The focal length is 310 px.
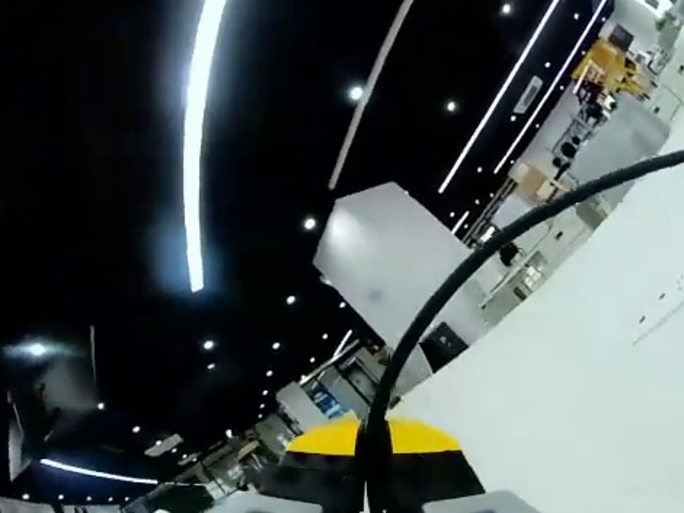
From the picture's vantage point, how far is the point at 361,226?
3.05 meters

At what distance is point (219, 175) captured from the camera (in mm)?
2441

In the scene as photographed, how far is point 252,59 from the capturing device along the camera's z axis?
1848mm

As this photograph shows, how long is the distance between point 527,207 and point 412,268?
4.092 feet

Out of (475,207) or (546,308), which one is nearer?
(546,308)

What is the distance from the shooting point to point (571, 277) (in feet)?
1.87

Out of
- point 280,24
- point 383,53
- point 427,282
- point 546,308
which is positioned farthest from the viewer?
point 427,282

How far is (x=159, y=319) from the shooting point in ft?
9.61

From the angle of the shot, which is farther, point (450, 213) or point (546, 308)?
point (450, 213)

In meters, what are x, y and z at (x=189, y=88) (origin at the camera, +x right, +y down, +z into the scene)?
(-0.837, -0.904, 1.331)

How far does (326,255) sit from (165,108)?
7.755ft

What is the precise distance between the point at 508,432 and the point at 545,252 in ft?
6.66

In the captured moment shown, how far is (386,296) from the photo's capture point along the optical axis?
10.174 ft

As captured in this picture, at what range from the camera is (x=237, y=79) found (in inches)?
75.35

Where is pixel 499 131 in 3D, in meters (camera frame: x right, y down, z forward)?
(2.693, -2.219, 4.540)

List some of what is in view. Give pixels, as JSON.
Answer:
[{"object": "black cable", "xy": [428, 314]}]

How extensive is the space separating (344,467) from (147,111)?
88.88 inches

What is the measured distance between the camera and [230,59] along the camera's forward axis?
5.722ft
